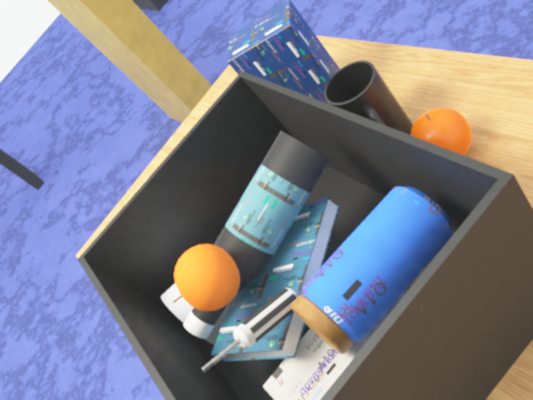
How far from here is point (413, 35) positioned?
200.4 centimetres

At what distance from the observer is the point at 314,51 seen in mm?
790

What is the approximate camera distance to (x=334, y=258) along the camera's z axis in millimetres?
530

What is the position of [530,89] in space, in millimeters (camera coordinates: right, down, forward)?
(299, -125, 682)

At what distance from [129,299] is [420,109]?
16.84 inches

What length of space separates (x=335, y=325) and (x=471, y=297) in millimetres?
113

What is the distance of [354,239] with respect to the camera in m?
0.53

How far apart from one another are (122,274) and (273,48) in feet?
1.12

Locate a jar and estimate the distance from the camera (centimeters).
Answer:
(373, 267), 50.9 centimeters

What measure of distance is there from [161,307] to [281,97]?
320 millimetres

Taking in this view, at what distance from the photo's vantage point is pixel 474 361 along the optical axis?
0.49 metres

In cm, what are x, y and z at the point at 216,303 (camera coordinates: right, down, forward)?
(-4.8, 9.8, 57.0)

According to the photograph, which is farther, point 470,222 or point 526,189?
point 526,189

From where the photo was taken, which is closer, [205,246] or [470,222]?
[470,222]

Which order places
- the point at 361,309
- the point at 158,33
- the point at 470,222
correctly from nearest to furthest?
the point at 470,222 → the point at 361,309 → the point at 158,33

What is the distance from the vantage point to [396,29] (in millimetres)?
2079

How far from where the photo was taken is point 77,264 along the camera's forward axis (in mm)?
2440

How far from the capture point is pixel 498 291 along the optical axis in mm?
469
